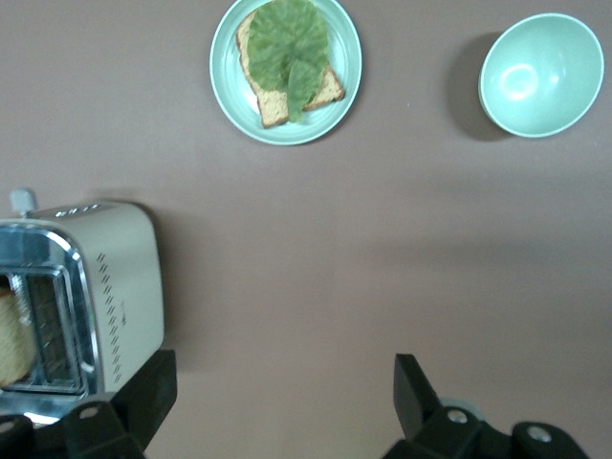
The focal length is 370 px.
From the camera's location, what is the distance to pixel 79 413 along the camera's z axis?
0.103m

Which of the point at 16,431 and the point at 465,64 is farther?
the point at 465,64

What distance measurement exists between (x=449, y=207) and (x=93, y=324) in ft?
1.559

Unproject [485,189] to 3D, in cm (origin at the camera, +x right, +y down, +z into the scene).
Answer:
(24.5, -6.1, 51.2)

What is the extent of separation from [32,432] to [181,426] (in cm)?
63.2

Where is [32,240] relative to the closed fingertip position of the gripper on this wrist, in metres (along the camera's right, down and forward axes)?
(-0.286, -0.055, 0.229)

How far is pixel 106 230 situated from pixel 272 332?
11.18 inches

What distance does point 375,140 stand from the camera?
51.0cm

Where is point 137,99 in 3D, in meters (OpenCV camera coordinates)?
(-0.245, -0.191, 0.526)

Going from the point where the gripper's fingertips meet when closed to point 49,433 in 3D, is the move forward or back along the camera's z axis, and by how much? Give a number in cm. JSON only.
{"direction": "back", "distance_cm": 6.1}

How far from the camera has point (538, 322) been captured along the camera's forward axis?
1.794 feet

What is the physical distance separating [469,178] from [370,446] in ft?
1.522

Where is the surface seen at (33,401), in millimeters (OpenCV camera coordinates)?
(-330, 201, 441)

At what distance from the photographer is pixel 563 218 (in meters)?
0.511

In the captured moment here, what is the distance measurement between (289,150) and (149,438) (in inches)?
17.29

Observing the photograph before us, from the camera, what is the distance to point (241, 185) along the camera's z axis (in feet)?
1.776

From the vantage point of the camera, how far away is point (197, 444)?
65.2cm

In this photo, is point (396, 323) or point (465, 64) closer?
point (465, 64)

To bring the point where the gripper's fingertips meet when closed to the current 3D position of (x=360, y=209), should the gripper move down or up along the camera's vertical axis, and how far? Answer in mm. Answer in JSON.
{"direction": "up", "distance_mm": 96}

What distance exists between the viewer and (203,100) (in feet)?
1.702

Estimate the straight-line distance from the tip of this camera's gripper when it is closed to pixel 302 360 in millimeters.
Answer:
454

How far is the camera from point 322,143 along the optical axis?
1.698 ft

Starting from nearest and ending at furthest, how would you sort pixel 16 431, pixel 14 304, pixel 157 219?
1. pixel 16 431
2. pixel 14 304
3. pixel 157 219

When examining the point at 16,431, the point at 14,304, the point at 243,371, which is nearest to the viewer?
the point at 16,431

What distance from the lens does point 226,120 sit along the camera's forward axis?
1.713 feet

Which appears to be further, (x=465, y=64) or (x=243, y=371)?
(x=243, y=371)

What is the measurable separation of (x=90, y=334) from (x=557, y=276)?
61.9 centimetres
